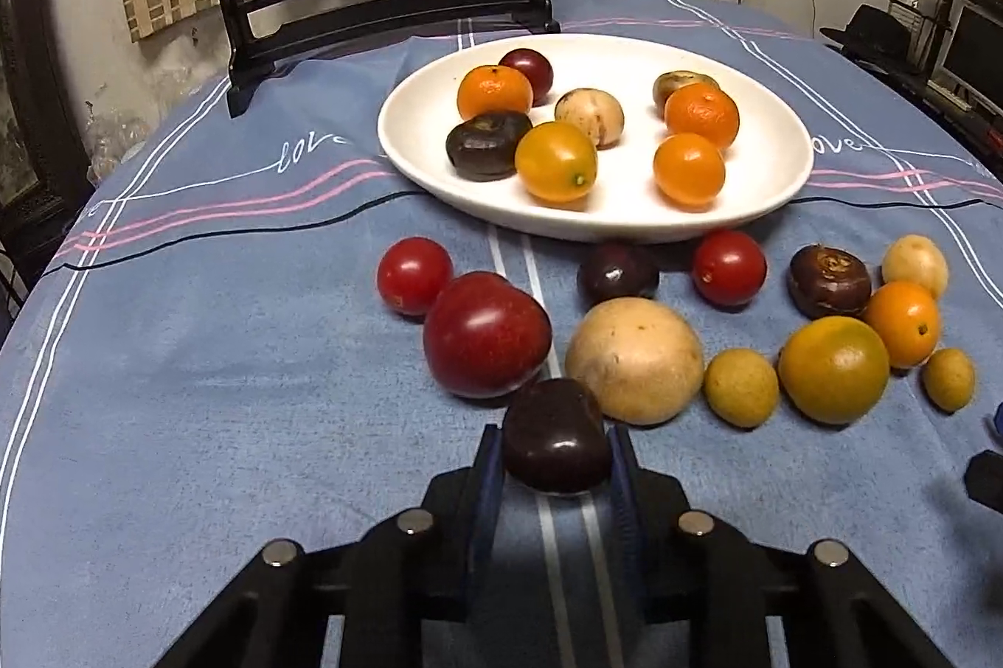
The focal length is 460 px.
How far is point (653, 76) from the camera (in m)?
0.310
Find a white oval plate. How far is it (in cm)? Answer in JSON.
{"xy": [422, 150], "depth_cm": 23.4}
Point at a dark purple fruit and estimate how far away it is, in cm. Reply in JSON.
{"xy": [554, 437], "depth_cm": 10.8}
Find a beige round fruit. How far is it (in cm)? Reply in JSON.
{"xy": [636, 360], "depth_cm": 13.2}
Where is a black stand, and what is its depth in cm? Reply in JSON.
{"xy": [385, 2], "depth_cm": 38.0}
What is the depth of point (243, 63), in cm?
34.5
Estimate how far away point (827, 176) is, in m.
0.251
